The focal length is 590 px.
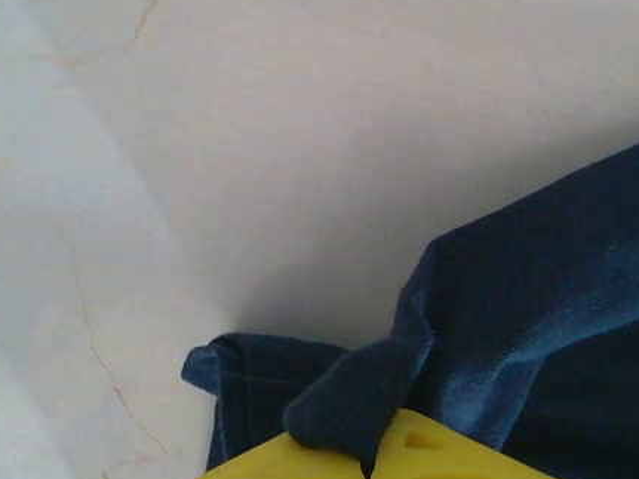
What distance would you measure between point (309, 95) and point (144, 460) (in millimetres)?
143

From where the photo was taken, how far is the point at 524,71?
0.592ft

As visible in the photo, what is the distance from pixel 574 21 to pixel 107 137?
0.515ft

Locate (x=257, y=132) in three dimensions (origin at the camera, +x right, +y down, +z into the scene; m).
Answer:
(-0.020, -0.035, 0.194)

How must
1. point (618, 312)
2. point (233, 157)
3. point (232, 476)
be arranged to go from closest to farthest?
point (232, 476) < point (618, 312) < point (233, 157)

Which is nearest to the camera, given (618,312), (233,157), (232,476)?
(232,476)

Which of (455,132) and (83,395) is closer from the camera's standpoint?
(455,132)

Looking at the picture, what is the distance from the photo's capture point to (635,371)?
187mm

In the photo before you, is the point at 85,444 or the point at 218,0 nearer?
the point at 218,0

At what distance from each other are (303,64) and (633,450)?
169 millimetres

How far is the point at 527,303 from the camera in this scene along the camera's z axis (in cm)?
17.0

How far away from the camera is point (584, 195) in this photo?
17.9 centimetres

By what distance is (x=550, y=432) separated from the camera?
19.2cm

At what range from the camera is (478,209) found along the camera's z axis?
0.189 metres

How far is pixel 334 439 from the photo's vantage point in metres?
0.080

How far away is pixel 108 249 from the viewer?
0.676ft

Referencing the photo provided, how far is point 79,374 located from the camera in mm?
215

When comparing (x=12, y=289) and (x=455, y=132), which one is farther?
(x=12, y=289)

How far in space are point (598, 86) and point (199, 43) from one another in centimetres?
12.9

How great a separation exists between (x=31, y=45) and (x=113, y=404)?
12.7cm

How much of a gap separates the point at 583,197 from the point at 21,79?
0.189m

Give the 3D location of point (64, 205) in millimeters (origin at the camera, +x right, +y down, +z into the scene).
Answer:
(-87, -12, 205)

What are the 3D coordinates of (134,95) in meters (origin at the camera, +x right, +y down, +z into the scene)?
(-0.061, -0.048, 0.197)
